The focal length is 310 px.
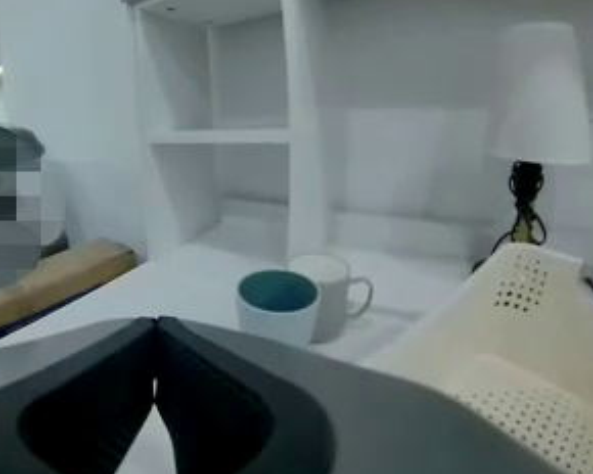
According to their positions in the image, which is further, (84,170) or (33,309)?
(84,170)

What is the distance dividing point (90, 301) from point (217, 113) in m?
0.493

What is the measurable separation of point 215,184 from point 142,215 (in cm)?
30.4

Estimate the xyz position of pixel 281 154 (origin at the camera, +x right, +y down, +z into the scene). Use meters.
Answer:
(-0.028, -0.178, 0.675)

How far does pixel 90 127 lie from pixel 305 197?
0.815 metres

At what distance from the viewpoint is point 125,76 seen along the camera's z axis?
698 millimetres

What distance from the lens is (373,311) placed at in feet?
1.607

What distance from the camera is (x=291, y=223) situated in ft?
1.484

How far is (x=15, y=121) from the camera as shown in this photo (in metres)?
1.002

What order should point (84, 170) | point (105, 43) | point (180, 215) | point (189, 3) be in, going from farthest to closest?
point (84, 170)
point (105, 43)
point (180, 215)
point (189, 3)

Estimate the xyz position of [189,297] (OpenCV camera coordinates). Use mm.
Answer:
(-164, 101, 482)

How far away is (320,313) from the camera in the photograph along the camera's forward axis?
0.403 m

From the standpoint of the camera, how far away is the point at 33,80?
0.855 m

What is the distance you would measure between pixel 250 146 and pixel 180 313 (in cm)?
41.1

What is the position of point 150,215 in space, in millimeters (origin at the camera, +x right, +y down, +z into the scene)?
(-267, -34, 535)

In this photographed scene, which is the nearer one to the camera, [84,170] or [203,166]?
[203,166]

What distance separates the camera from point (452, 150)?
585mm

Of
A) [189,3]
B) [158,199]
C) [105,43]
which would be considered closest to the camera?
[189,3]

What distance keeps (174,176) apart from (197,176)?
0.077m

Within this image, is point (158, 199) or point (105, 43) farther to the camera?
point (105, 43)

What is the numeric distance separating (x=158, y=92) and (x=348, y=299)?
477 millimetres

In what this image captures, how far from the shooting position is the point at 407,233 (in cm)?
64.3

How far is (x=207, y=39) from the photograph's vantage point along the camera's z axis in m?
0.587
